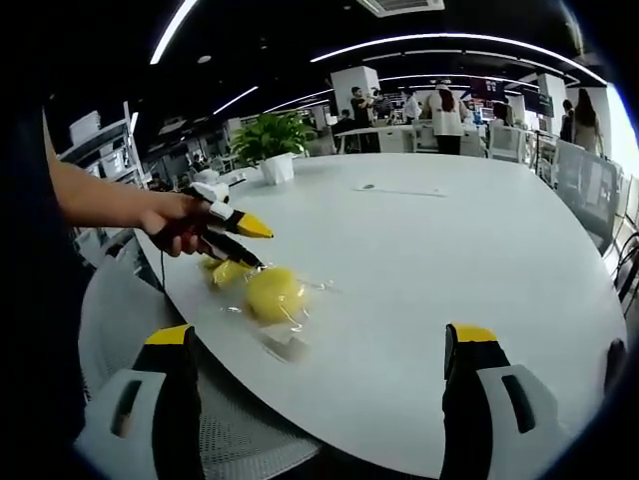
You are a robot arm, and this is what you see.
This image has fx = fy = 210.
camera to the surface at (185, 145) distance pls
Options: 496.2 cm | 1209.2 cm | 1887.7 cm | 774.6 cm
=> 496.2 cm
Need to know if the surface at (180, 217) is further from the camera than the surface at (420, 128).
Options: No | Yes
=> No
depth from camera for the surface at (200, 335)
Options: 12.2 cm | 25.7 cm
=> 25.7 cm
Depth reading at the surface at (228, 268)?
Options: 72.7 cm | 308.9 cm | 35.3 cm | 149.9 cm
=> 35.3 cm
